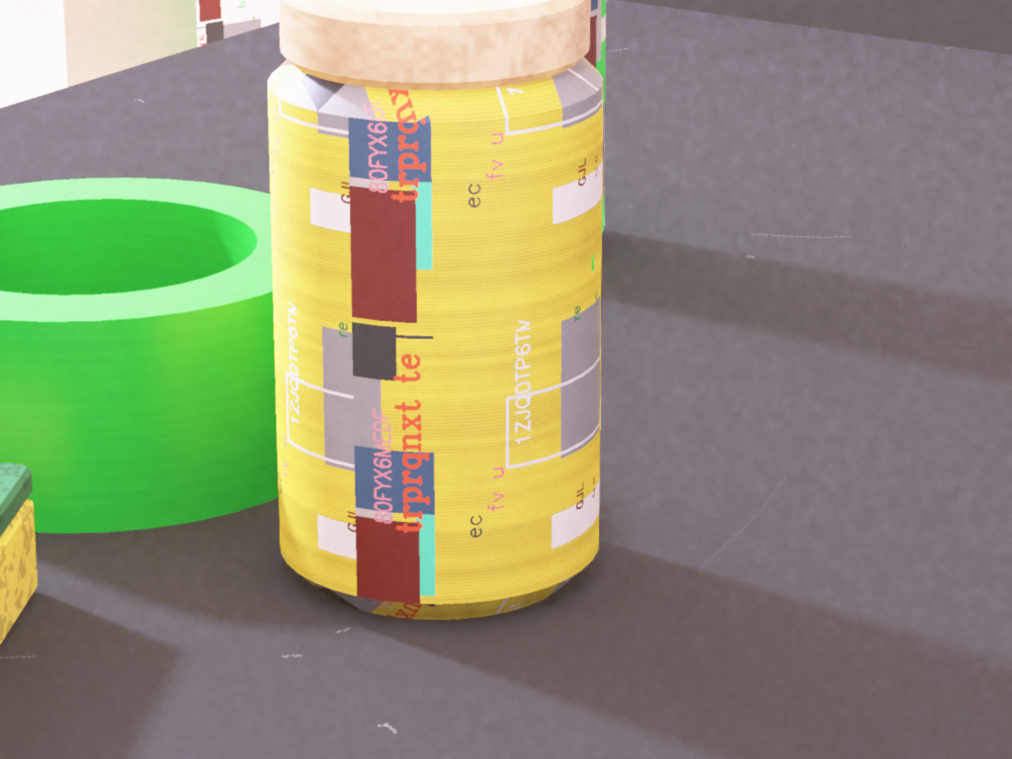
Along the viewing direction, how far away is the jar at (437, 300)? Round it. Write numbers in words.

Sixty-two centimetres.

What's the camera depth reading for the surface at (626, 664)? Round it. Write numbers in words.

Sixty-three centimetres.

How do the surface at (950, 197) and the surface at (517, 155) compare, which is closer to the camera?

The surface at (517, 155).

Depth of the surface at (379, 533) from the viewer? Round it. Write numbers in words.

Sixty-four centimetres.

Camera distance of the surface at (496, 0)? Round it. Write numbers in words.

Sixty-two centimetres.

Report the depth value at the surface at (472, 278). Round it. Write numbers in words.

Sixty-two centimetres.

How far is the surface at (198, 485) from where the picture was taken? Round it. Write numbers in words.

Seventy centimetres.

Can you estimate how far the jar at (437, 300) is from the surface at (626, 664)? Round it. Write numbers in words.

Eight centimetres.

